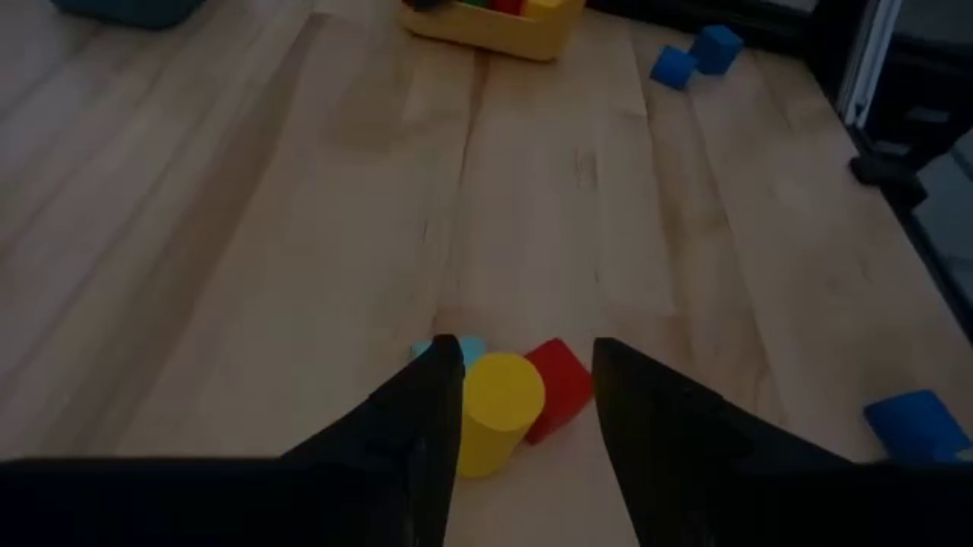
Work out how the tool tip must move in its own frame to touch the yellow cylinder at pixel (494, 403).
left: 0.9 cm, then down: 3.8 cm, then forward: 4.0 cm
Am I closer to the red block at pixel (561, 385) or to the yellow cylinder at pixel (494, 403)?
the yellow cylinder
